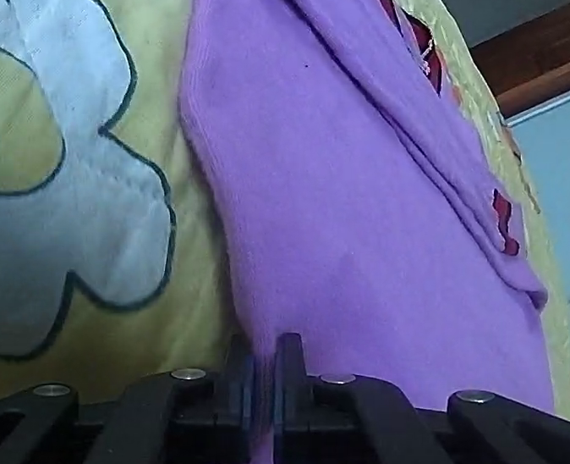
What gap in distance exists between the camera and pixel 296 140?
230mm

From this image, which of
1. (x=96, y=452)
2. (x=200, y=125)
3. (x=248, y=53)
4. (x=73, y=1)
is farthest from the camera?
(x=248, y=53)

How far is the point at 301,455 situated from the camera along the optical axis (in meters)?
0.099

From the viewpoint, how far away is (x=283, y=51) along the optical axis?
253 millimetres

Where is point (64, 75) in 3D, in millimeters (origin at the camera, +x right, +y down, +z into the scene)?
(-51, -36, 138)

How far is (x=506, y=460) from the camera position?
7.6cm

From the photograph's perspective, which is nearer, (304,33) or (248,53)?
(248,53)

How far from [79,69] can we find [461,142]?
432 mm

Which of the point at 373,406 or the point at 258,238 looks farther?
the point at 258,238

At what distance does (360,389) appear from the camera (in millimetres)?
103

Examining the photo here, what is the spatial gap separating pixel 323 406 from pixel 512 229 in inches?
20.85

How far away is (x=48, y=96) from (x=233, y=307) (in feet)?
0.237

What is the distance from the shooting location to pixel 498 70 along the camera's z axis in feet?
8.871

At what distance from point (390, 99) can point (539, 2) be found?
14.108ft

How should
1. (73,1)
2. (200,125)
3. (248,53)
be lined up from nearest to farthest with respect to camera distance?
1. (73,1)
2. (200,125)
3. (248,53)

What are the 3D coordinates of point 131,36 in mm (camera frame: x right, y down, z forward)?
(-42, -54, 165)

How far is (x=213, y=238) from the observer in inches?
6.67

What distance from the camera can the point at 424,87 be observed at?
45.9cm

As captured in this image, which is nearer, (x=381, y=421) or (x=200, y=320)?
(x=381, y=421)

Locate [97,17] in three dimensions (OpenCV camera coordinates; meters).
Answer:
(-0.050, -0.056, 0.155)

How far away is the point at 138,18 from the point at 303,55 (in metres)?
0.114

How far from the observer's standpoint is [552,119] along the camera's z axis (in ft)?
5.590
